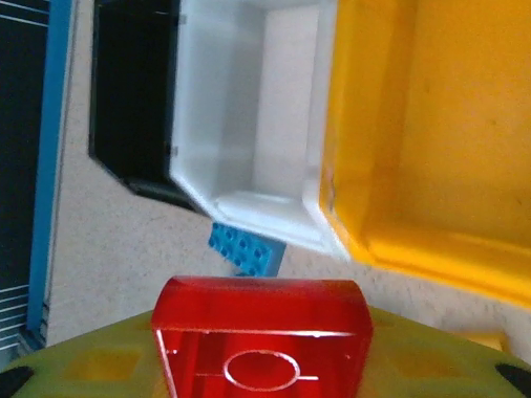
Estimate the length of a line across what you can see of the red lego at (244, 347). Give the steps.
Real size ≈ 3.3 cm
Endpoints: (157, 347), (368, 347)
Size in the image = 368 − 157 = 211 px
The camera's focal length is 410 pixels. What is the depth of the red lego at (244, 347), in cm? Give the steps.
Depth = focal length × real size / size in the image = 410 × 3.3 / 211 = 6.4 cm
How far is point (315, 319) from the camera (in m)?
0.06
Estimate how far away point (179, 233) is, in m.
0.41
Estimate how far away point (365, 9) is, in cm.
20.4
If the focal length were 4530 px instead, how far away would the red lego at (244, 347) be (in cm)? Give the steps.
Depth = focal length × real size / size in the image = 4530 × 3.3 / 211 = 70.8 cm
